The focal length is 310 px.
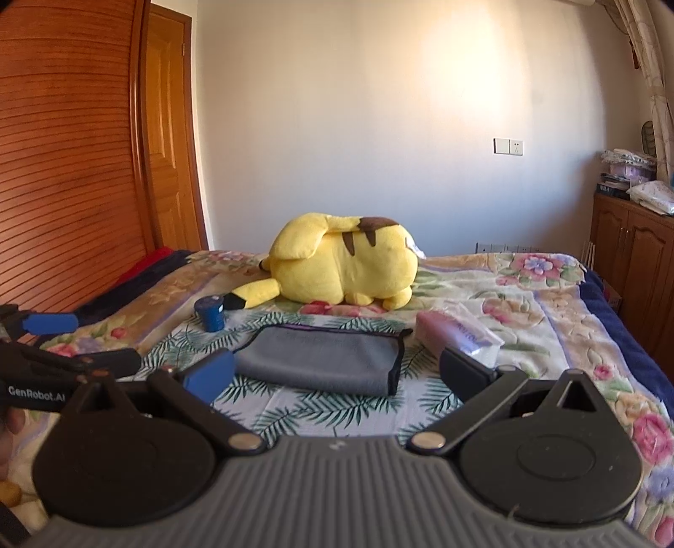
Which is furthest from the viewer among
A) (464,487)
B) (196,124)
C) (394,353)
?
(196,124)

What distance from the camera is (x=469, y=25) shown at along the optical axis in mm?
1185

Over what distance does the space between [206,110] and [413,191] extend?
56.87 inches

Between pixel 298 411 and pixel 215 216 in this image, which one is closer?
pixel 298 411

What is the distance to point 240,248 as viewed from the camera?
2.070m

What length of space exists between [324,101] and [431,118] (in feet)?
1.981

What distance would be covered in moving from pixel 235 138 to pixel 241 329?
155.7cm

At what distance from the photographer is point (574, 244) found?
4.794 ft

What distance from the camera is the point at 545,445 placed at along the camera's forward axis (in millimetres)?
47

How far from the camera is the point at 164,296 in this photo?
79.7cm

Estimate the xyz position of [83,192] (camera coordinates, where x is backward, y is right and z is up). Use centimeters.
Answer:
(-67.2, -76.6, 25.4)

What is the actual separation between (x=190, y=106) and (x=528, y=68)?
2077 millimetres

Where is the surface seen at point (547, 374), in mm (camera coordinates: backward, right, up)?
(-467, 388, -182)

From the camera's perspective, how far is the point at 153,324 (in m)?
0.683

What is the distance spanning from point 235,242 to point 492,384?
2140 millimetres

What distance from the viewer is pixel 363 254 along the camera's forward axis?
754 millimetres

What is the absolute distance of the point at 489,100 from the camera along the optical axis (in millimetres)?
1336

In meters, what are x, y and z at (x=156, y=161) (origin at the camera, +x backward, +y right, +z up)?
(-1.503, -1.064, 0.672)

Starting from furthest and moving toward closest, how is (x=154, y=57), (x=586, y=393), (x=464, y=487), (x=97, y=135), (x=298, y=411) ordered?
(x=154, y=57) → (x=97, y=135) → (x=298, y=411) → (x=586, y=393) → (x=464, y=487)

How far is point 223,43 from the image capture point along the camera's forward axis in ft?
4.983

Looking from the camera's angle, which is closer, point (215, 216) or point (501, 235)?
point (501, 235)

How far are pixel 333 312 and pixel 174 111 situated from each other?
172.9 centimetres

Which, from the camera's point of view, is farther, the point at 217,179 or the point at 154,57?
the point at 217,179
